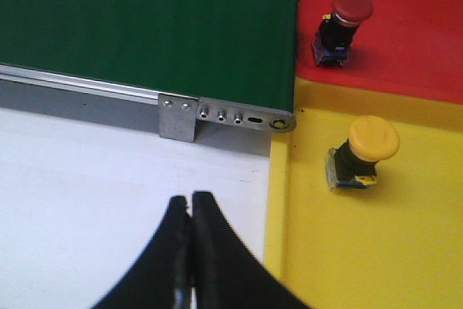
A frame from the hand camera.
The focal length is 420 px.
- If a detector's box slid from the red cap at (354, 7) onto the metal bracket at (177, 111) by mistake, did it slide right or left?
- left
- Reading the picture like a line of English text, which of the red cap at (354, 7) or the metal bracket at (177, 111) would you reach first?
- the metal bracket
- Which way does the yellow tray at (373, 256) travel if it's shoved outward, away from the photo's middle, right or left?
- right
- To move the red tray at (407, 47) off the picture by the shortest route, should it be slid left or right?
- right
